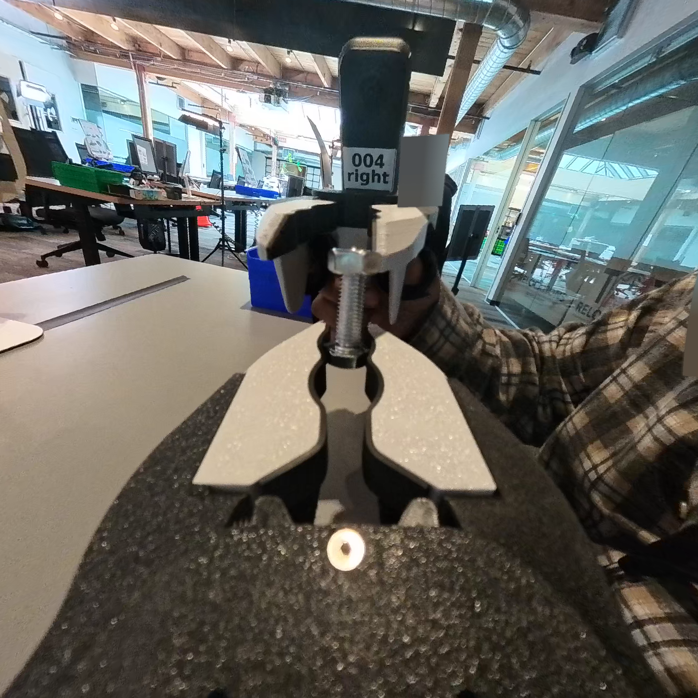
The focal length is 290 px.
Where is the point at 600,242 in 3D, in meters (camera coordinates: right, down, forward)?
(2.279, -0.965, 2.658)

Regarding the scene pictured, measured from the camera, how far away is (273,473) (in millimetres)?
65

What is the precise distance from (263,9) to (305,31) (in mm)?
485

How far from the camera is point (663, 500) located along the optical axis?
21.3cm

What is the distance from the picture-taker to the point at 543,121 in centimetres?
391.1

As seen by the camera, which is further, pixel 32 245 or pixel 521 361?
pixel 32 245

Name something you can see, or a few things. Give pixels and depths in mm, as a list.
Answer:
- nut (344,353): 113 mm
- silver bolt (349,302): 108 mm
- grey table (113,340): 374 mm

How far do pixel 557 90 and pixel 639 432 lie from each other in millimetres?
5031

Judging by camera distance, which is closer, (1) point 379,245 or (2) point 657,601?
(1) point 379,245

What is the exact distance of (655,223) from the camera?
2.190 m

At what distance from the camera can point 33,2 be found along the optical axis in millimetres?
3598

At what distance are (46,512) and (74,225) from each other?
3199 mm

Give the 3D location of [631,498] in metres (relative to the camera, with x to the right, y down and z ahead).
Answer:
(0.222, 0.118, 0.230)

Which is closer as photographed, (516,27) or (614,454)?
(614,454)

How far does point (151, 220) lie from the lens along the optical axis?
2910 millimetres

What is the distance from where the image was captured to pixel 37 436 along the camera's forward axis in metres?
0.234

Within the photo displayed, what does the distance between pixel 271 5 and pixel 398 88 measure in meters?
4.656

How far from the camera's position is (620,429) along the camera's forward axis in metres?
0.256
